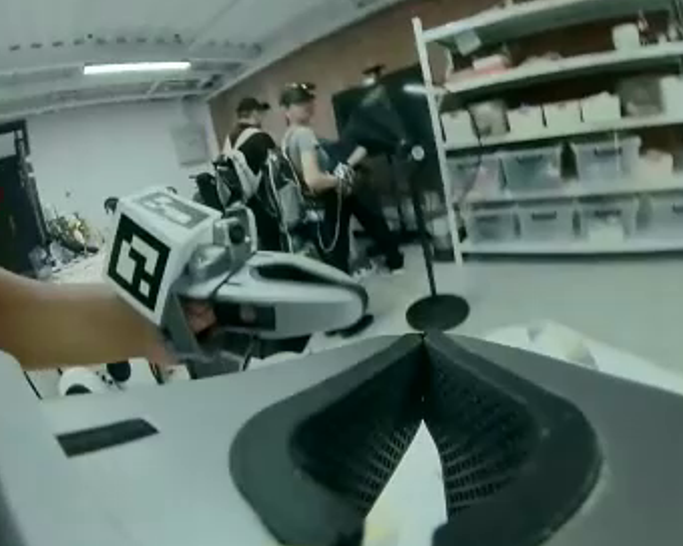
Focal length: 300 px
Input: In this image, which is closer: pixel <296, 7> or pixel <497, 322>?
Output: Pixel <497, 322> sits closer.
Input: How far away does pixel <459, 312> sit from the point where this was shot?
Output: I'd estimate 1.85 meters.
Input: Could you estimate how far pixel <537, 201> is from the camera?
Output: 1.83 meters from the camera.
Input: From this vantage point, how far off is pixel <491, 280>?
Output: 2.09 meters, roughly.
